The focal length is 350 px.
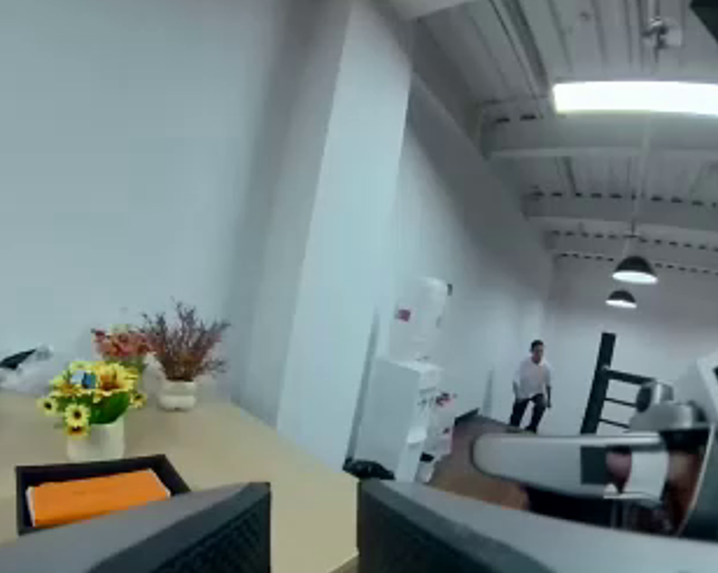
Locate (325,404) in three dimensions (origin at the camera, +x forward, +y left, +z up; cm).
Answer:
(144.1, 13.9, -50.4)

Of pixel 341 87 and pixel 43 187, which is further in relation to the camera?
pixel 341 87

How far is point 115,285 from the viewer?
977mm

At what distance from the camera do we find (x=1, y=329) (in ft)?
2.342

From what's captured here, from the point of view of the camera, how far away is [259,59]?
1249 mm

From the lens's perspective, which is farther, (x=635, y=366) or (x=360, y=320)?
(x=635, y=366)

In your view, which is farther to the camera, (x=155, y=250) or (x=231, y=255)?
(x=231, y=255)

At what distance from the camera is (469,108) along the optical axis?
7.952ft

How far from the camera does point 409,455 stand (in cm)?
171.0

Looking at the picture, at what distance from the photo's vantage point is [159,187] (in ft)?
3.441

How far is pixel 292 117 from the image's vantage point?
1.422m

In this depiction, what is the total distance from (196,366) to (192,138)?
2.646 ft

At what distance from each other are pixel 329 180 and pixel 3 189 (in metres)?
1.087

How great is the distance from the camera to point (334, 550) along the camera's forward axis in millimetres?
424

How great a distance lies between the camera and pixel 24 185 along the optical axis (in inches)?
28.88

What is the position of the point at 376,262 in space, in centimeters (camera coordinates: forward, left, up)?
(156.6, -7.8, 11.0)

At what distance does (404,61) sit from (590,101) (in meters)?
0.911

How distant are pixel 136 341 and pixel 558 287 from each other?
463.5 centimetres

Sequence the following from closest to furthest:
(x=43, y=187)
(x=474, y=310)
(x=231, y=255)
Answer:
(x=43, y=187) < (x=231, y=255) < (x=474, y=310)

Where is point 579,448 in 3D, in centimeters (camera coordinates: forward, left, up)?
(14.8, -10.8, -7.5)

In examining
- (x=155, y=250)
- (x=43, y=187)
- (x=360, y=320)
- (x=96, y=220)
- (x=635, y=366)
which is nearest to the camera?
(x=43, y=187)

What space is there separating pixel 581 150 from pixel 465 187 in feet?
2.945

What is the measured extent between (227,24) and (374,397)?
182.3 cm
